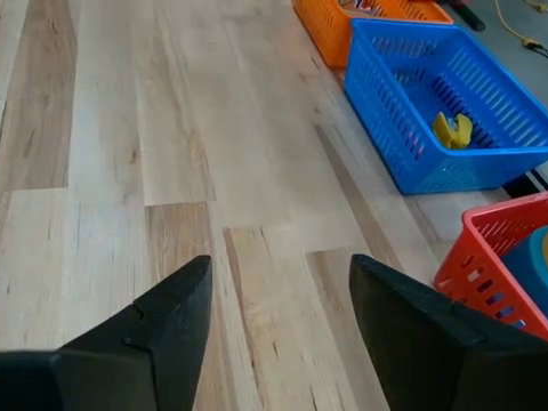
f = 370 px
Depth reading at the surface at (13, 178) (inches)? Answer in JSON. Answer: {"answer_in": 8.3}
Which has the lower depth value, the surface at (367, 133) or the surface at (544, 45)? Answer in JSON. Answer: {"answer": "surface at (367, 133)"}
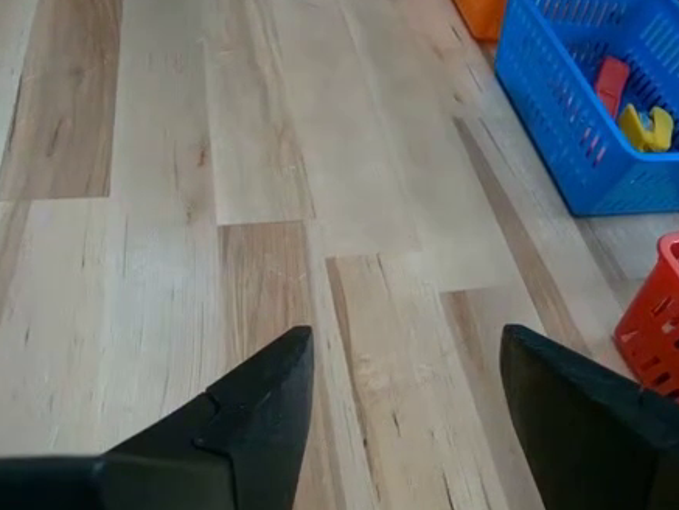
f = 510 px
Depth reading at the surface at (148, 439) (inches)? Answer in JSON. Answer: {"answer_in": 2.5}
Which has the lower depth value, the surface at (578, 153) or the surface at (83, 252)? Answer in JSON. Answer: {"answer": "surface at (83, 252)"}
